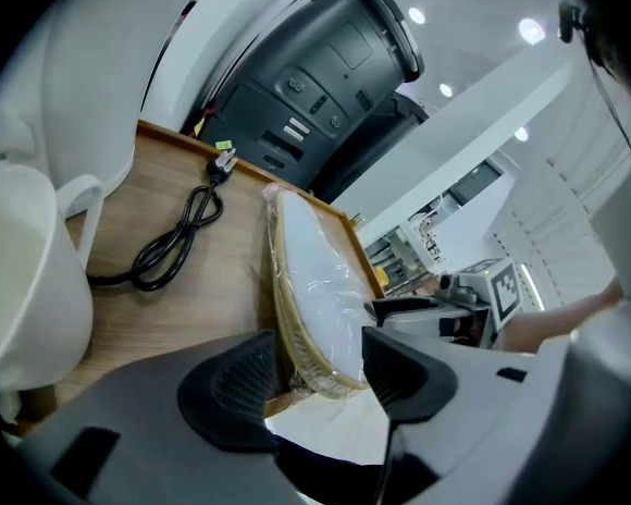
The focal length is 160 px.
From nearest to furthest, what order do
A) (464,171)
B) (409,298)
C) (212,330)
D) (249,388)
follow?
(249,388) < (212,330) < (409,298) < (464,171)

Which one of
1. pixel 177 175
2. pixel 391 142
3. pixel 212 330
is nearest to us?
pixel 212 330

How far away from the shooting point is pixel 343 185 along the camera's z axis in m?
0.99

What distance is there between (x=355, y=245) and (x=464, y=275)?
0.23 m

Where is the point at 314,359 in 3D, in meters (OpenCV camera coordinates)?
(-0.001, 0.081, 0.110)

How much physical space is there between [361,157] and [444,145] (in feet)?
1.67

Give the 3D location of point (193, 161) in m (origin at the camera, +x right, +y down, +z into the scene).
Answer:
(-0.157, -0.116, 0.166)

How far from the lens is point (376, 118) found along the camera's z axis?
825 mm

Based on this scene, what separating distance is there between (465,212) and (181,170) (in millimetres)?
5941

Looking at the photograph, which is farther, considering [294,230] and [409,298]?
[409,298]

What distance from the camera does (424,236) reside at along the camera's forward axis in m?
3.13

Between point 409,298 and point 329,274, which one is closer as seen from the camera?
point 329,274

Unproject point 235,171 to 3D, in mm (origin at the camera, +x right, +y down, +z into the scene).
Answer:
(-118, -119, 214)

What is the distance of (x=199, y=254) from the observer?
12.9 cm

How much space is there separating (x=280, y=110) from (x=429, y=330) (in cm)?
72.6

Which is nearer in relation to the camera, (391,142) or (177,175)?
(177,175)

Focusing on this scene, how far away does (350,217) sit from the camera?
750mm

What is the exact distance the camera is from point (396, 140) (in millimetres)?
817

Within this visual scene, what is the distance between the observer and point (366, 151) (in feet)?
2.92

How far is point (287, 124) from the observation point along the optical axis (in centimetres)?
53.4

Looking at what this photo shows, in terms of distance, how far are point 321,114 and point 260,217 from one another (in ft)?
2.00

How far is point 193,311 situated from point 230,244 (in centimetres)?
7.6

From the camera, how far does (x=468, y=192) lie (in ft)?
13.18
